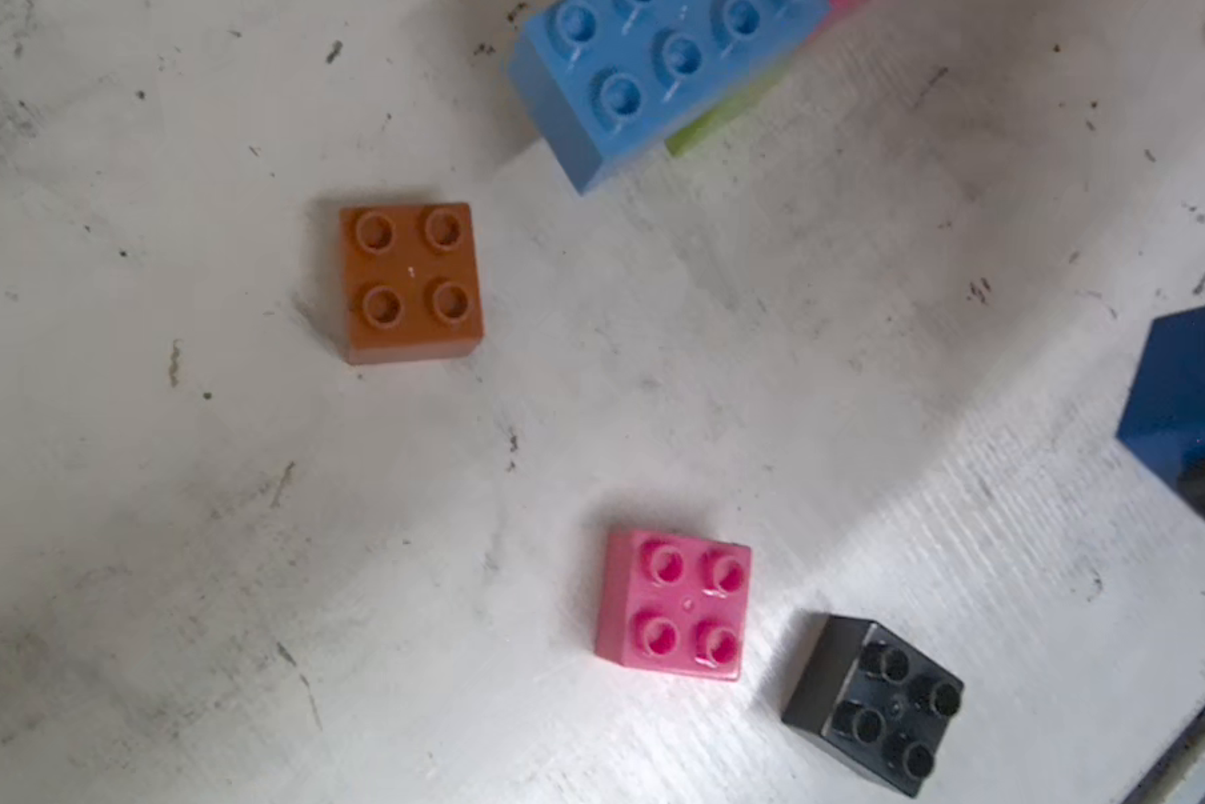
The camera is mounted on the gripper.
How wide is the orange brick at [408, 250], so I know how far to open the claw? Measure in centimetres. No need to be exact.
3cm.

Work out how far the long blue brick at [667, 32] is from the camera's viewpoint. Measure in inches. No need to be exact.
7in.

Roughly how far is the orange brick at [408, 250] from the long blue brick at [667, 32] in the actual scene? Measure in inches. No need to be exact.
3in.

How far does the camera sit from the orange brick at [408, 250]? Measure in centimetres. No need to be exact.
21cm.

